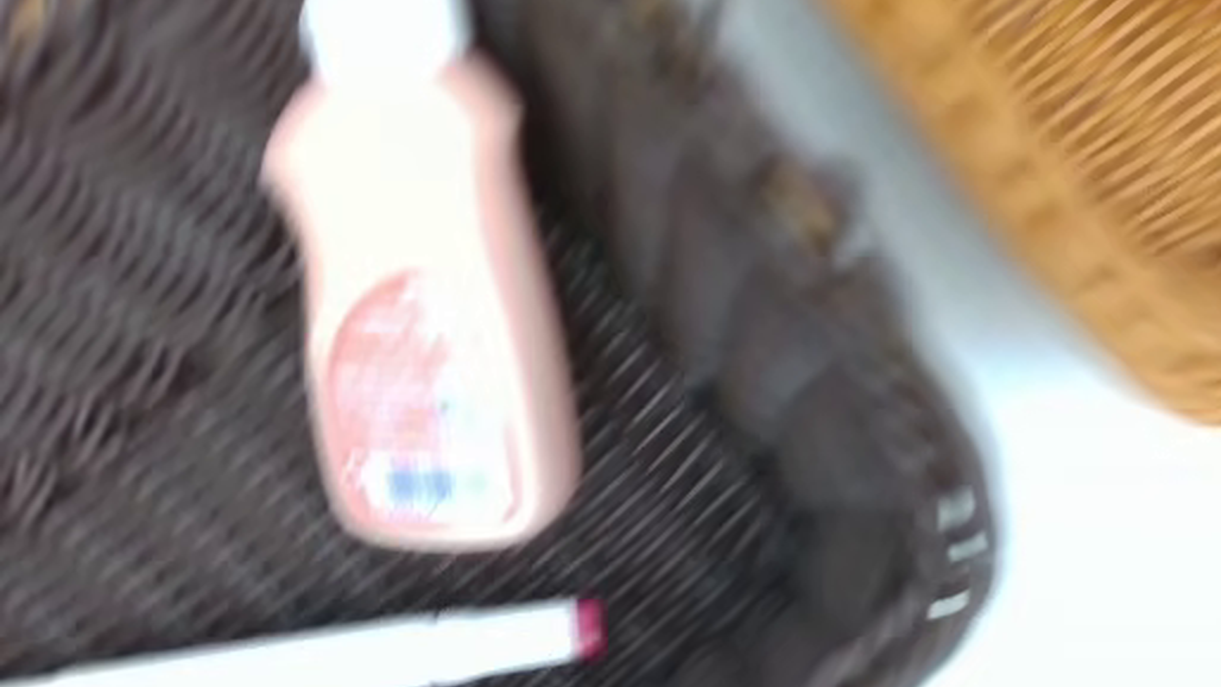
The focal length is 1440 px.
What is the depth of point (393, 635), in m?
0.359
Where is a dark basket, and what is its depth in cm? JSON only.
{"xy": [777, 528], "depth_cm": 35.8}
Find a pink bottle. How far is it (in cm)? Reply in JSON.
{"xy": [440, 391], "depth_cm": 30.0}
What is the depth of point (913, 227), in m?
0.369
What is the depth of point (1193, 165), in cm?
35.5
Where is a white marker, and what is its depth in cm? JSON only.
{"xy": [397, 654], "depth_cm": 35.9}
